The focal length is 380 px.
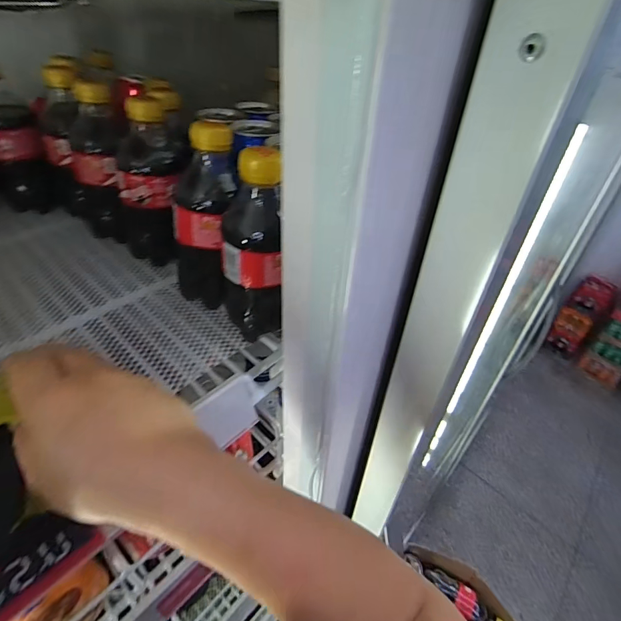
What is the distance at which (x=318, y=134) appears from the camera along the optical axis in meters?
0.145

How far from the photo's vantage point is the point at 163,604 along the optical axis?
14.17 inches

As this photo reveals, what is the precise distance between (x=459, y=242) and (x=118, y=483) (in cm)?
20.6

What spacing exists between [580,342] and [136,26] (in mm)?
2598

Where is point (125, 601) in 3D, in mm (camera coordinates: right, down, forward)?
(-153, 245, 362)

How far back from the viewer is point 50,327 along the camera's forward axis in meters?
0.348

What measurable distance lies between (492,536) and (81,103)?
6.272 feet

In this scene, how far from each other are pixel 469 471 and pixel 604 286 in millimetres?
1318

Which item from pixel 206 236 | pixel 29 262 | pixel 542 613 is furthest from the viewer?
pixel 542 613

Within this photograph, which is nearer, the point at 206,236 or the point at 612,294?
the point at 206,236

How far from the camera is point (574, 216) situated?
60.8 cm

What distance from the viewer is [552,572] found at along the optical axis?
1.538 metres

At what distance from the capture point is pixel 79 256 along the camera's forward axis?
1.391 ft

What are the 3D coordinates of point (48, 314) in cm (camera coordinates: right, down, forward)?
(-22.9, 0.0, 36.0)

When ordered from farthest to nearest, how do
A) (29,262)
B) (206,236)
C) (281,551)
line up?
(29,262) → (206,236) → (281,551)

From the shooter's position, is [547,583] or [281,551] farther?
[547,583]

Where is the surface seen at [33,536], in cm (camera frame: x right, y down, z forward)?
(-13.8, 11.2, 21.6)

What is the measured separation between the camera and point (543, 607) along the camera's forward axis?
1.476 m

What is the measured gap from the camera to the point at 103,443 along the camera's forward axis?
0.201m

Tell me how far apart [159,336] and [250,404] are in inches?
4.28

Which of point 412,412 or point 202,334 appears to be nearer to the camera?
point 412,412

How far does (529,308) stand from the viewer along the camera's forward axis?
2.543 feet

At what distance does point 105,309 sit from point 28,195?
8.33 inches
